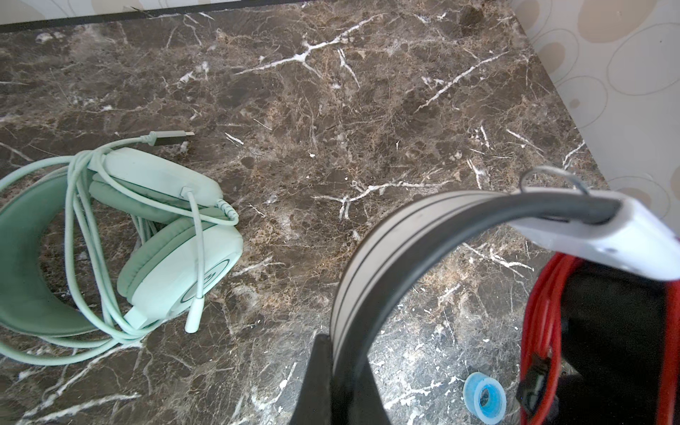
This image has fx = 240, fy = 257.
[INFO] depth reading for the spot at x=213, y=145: 12.0 inches.
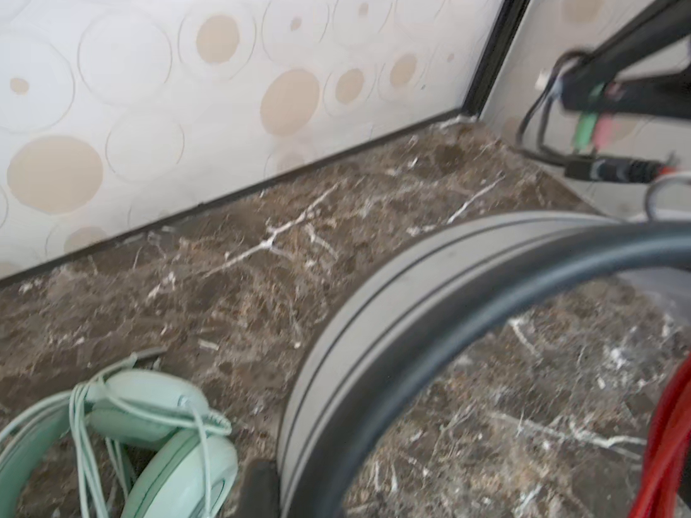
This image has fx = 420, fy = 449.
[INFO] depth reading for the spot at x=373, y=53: 26.2 inches.
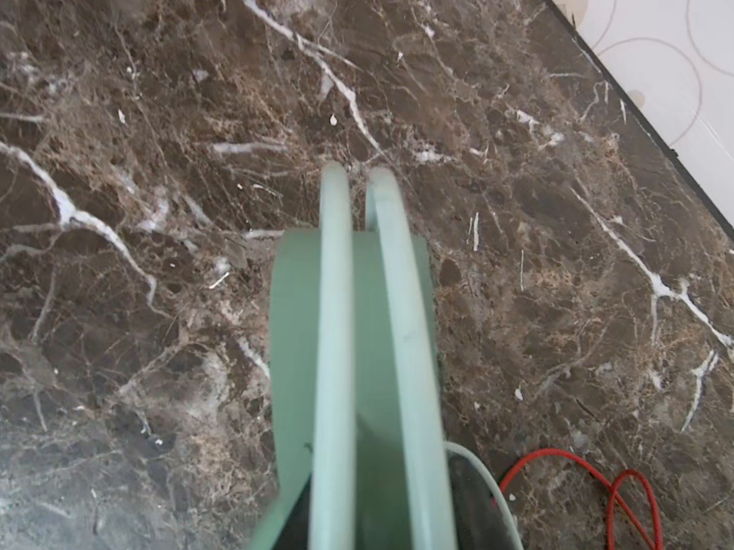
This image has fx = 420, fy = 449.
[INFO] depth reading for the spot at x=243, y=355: 9.4 inches.
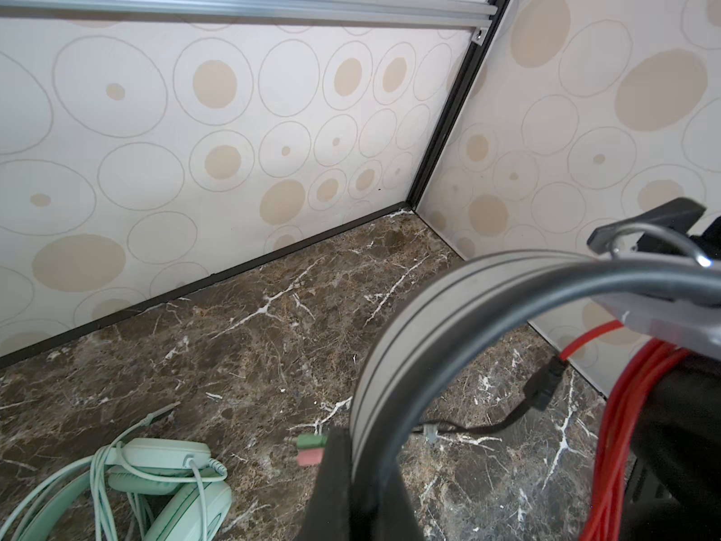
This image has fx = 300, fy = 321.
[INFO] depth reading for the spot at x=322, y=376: 20.7 inches.
